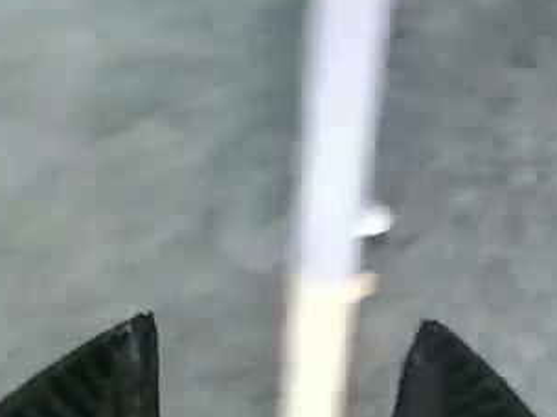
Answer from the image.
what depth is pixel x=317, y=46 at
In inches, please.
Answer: 5.4
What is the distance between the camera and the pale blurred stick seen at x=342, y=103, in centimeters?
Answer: 13.6
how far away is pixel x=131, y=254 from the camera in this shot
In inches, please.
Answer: 6.2
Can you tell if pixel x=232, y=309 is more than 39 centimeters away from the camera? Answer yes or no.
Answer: No
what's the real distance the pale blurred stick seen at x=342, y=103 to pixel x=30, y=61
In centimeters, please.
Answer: 5.4
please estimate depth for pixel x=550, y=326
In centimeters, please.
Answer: 16.6
